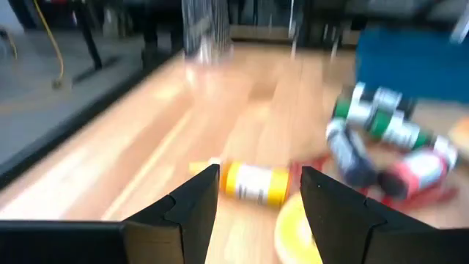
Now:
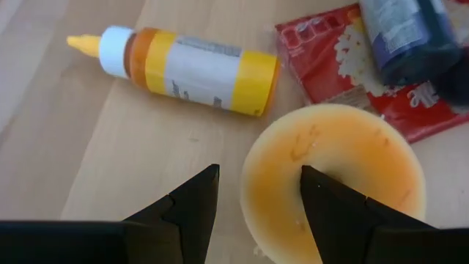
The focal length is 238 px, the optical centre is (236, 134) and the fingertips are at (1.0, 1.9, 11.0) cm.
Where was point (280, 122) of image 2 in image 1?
[291, 199]
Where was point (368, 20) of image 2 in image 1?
[334, 159]
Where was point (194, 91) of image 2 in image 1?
[249, 191]
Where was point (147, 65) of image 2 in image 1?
[227, 180]
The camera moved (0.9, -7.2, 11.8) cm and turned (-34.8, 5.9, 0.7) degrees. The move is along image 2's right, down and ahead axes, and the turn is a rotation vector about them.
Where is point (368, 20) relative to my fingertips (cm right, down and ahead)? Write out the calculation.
Match in image 1: (334, 159)
Lens distortion: small
With the camera's turn undone = (334, 159) rotated by (34.8, -5.9, -0.7) degrees = (316, 4)
Parallax in x = 316 − 368 = -52 px
Pixels from centre = 316 − 236 = 80 px
Depth = (focal length × move right − pixels from centre × move ahead) ÷ parallax = (238 × 0.9 − 80 × 11.8) ÷ (-52) = (214.2 − 944) ÷ (-52) = -729.8 ÷ (-52) = 14.0 cm
Right of the camera = (x − centre x) × depth ÷ focal length = (368 − 236) × 14.0 ÷ 238 = 7.8 cm
Down from the camera = (y − centre y) × depth ÷ focal length = (20 − 134) × 14.0 ÷ 238 = -6.7 cm
Offset = (right, down, depth) − fingertips = (7.8, -6.7, 14.0) − (1.0, 1.9, 11.0) = (6.8, -8.6, 3.0) cm
Between the fingers? no
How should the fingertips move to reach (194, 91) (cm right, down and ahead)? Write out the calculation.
Match in image 1: (249, 191)
Lens distortion: small
With the camera's turn undone = (249, 191) rotated by (34.8, -5.9, -0.7) degrees = (223, 41)
Parallax in y = 41 − 91 = -50 px
Pixels from centre = 41 − 134 = -93 px
Depth = (focal length × move down − pixels from centre × move ahead) ÷ parallax = (238 × (-7.2) − (-93) × 11.8) ÷ (-50) = (-1713.6 − (-1097.4)) ÷ (-50) = -616.2 ÷ (-50) = 12.3 cm
Right of the camera = (x − centre x) × depth ÷ focal length = (194 − 236) × 12.3 ÷ 238 = -2.2 cm
Down from the camera = (y − centre y) × depth ÷ focal length = (91 − 134) × 12.3 ÷ 238 = -2.2 cm
Offset = (right, down, depth) − fingertips = (-2.2, -2.2, 12.3) − (1.0, 1.9, 11.0) = (-3.2, -4.1, 1.3) cm
Between the fingers? no
